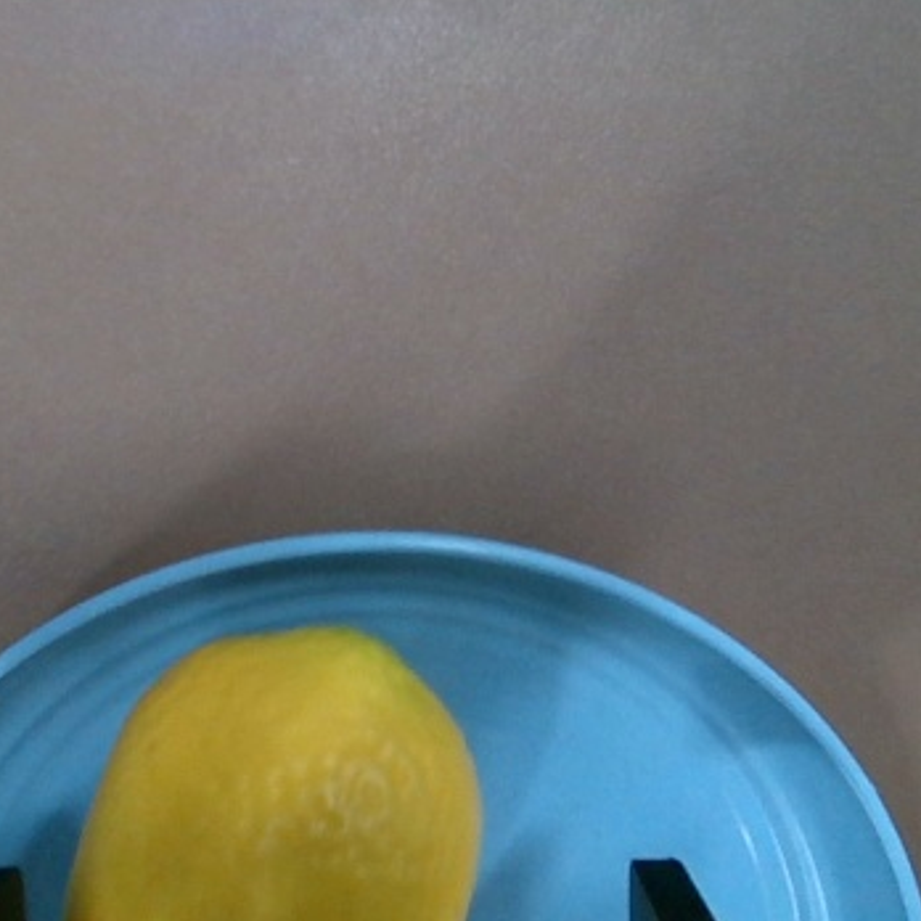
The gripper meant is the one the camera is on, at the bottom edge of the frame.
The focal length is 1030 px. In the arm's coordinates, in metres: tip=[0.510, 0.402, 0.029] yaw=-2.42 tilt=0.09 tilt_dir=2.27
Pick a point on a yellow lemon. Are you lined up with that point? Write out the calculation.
Yellow lemon: at (265, 869)
Where the gripper would land: (330, 877)
Error right in the picture ≈ -0.007 m
Error up in the picture ≈ 0.017 m
Picture right, in the arm's axes = (cos(yaw), sin(yaw)) = (cos(-2.42), sin(-2.42)) = (-0.751, -0.661)
Picture up, in the arm's axes = (-sin(yaw), cos(yaw)) = (0.661, -0.751)
Move = error right · picture right + error up · picture up = -0.007 · (-0.751, -0.661) + 0.017 · (0.661, -0.751) = (0.016, -0.008) m
Target = tip + move = (0.510, 0.402) + (0.016, -0.008) = (0.526, 0.394) m
Distance to move = √(0.016² + (-0.008)²) = 0.018 m
Lined up (within 0.02 m)? 0.018 < 0.02, so yes
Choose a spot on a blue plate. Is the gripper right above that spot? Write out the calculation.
Blue plate: at (710, 742)
Where the gripper would land: (330, 877)
Error right in the picture ≈ 0.068 m
Error up in the picture ≈ 0.012 m
Picture right, in the arm's axes = (cos(yaw), sin(yaw)) = (cos(-2.42), sin(-2.42)) = (-0.751, -0.661)
Picture up, in the arm's axes = (-sin(yaw), cos(yaw)) = (0.661, -0.751)
Move = error right · picture right + error up · picture up = 0.068 · (-0.751, -0.661) + 0.012 · (0.661, -0.751) = (-0.043, -0.054) m
Target = tip + move = (0.510, 0.402) + (-0.043, -0.054) = (0.467, 0.348) m
Distance to move = √((-0.043)² + (-0.054)²) = 0.069 m
Lined up (within 0.02 m)? 0.069 ≥ 0.02, so no
